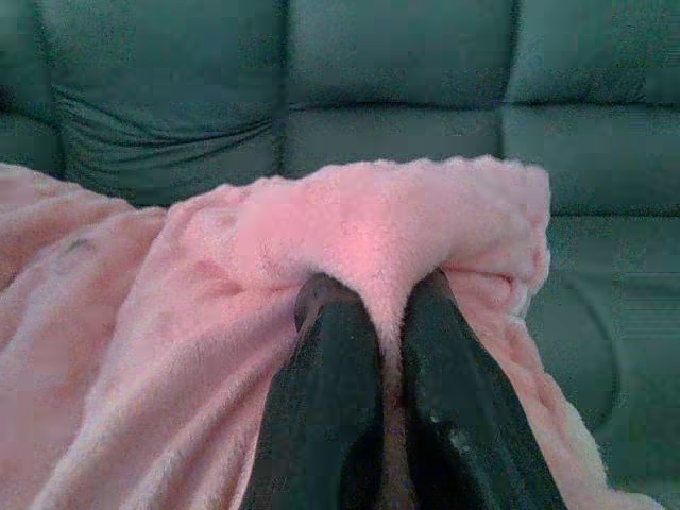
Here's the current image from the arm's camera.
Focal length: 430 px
Question: Need to know the nearer one: the point at (611, 330) or the point at (425, 265). Use a full sentence.
Answer: Between the point at (611, 330) and the point at (425, 265), the lens is nearest to the point at (425, 265).

Question: Between the point at (288, 17) and the point at (60, 359), what's closest to the camera? Use a full sentence.
Answer: From the camera's viewpoint, the closer of the point at (288, 17) and the point at (60, 359) is the point at (60, 359).

Question: Which is nearer in depth, the point at (533, 237) or the point at (531, 387)? Use a full sentence.
Answer: The point at (533, 237) and the point at (531, 387) differ in depth, and the closer of them is the point at (531, 387).

Question: Between the point at (611, 330) and the point at (531, 387), what's the distance? A rough figure will do. Use a full sentence.
Answer: Between the point at (611, 330) and the point at (531, 387), the distance is 670 mm.

Question: How far away from the viewer does the point at (631, 387) sit? A rough figure will do. Use a full sentence.
Answer: The distance between the lens and the point at (631, 387) is 614 mm.

